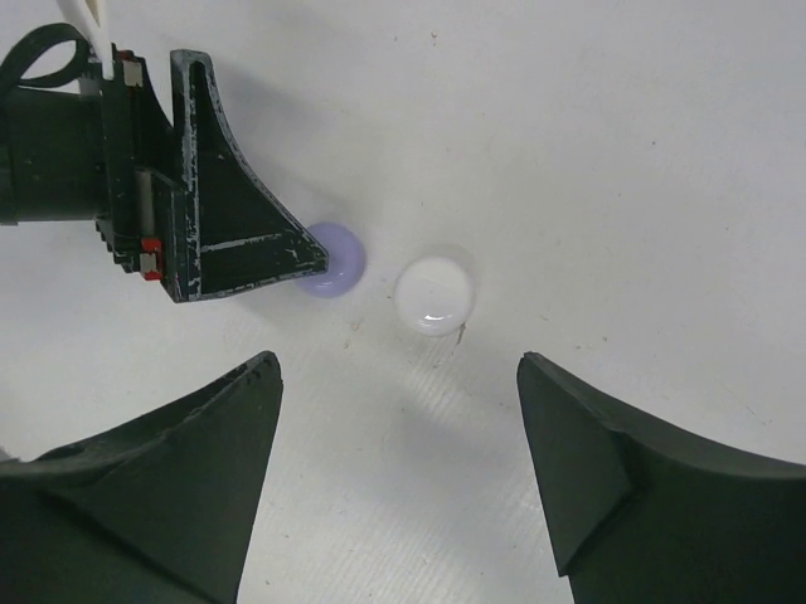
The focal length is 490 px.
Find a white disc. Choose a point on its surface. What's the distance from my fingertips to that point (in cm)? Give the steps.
Where the fingertips would meet: pixel (400, 363), depth ≈ 14.9 cm
White disc: pixel (435, 288), depth ≈ 29.8 cm
Forward = object depth - fingertip depth = 29.8 - 14.9 = 14.9 cm
Right of the fingertips ≈ 2.0 cm
Down from the fingertips ≈ -2.8 cm
Distance = sqrt(forward^2 + right^2 + down^2) = sqrt(14.9^2 + 2.0^2 + (-2.8)^2) = 15.3 cm
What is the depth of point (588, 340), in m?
0.295
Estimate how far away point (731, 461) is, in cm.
7.1
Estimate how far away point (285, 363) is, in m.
0.319
